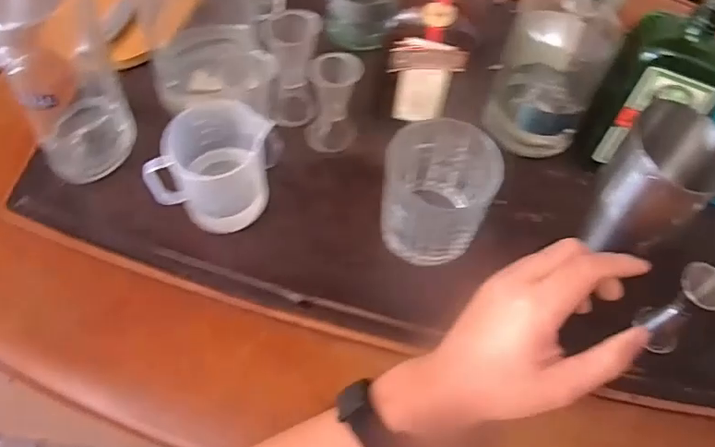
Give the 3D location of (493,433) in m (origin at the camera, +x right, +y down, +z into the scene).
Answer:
(0.102, 0.165, 0.414)

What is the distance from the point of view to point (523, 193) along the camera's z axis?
1.687ft

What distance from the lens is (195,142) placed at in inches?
18.13

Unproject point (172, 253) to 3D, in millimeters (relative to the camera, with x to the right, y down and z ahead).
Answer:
(-156, 25, 461)

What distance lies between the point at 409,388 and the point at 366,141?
0.272 m

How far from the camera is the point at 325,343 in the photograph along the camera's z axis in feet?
1.413

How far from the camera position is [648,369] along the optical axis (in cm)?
40.6

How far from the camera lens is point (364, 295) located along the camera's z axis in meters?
0.452

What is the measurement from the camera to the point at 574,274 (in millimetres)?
292

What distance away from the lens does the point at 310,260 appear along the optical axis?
0.464 meters

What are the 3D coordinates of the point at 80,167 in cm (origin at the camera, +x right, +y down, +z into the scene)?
(-25.9, -4.9, 48.3)

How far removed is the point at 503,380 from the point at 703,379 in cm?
24.3

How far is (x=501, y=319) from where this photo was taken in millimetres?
293

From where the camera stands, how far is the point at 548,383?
0.950ft
